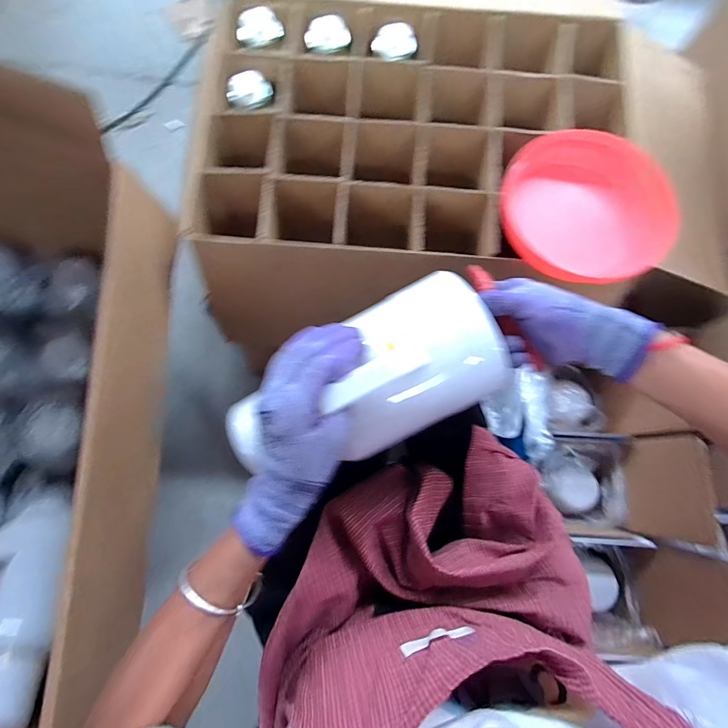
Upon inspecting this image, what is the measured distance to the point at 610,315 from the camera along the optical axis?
304 mm

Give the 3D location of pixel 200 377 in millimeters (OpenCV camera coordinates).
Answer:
(-404, 34, 895)

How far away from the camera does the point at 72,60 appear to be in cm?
112.2

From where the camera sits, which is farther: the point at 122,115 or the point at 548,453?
the point at 122,115

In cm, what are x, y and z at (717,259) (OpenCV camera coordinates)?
(63.5, -18.7, 65.2)

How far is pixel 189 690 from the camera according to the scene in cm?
26.5

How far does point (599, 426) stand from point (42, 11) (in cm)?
219.0

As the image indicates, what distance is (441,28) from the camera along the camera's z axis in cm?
62.5

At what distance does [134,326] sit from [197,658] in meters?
0.403

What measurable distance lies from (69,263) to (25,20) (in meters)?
1.358

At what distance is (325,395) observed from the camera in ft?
0.857

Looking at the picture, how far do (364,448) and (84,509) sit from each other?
31.2 cm

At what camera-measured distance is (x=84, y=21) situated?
1.210 metres

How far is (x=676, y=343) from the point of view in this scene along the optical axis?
289 millimetres

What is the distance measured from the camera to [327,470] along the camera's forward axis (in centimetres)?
27.1

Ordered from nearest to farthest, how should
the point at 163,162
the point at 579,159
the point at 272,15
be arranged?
the point at 579,159
the point at 272,15
the point at 163,162

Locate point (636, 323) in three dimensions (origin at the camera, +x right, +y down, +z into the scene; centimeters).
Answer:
(22.3, -3.4, 29.7)

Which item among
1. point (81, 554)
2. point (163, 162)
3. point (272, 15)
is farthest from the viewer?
point (163, 162)

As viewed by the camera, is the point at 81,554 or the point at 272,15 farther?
the point at 272,15

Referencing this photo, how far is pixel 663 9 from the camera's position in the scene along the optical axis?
1.361 m

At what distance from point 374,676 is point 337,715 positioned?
0.042 meters

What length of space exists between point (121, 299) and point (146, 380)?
112 mm

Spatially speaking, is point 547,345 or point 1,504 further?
point 1,504
